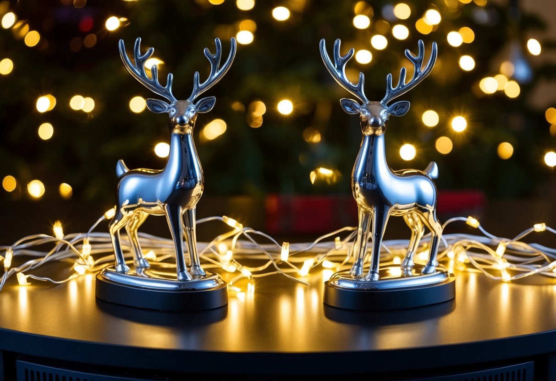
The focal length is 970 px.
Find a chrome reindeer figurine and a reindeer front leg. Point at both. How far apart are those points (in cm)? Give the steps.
Chrome reindeer figurine: at (175, 172), depth ~ 102.6 cm
Reindeer front leg: at (177, 239), depth ~ 102.3 cm
Offset across the image ~ 7.0 cm
Depth offset = 102.6 - 102.3 = 0.3 cm
Total distance = sqrt(offset across the image**2 + depth offset**2) = sqrt(7.0**2 + 0.3**2) = 7.0 cm
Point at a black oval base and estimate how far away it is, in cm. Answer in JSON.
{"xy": [161, 297], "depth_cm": 100.6}
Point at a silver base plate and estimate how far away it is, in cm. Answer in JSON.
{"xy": [391, 278], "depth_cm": 102.6}
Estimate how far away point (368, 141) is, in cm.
103.4
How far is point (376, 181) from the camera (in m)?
1.026
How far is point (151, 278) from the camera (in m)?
1.024
